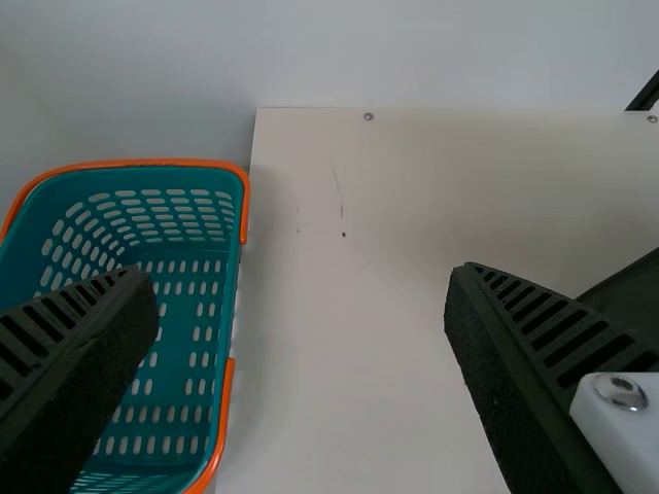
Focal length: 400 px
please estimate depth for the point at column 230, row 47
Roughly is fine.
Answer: 53 cm
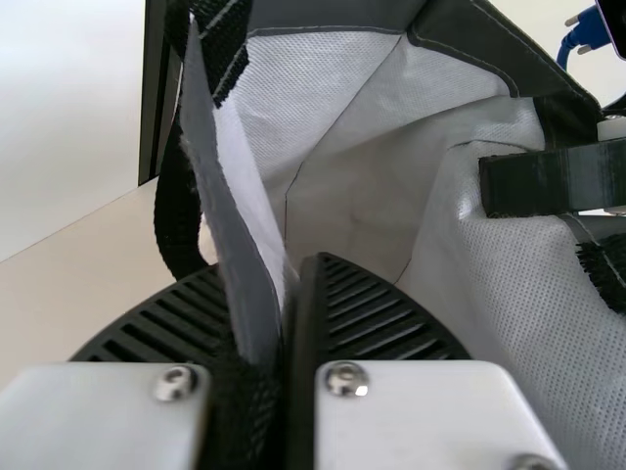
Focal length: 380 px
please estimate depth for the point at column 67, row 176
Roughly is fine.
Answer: 34 cm
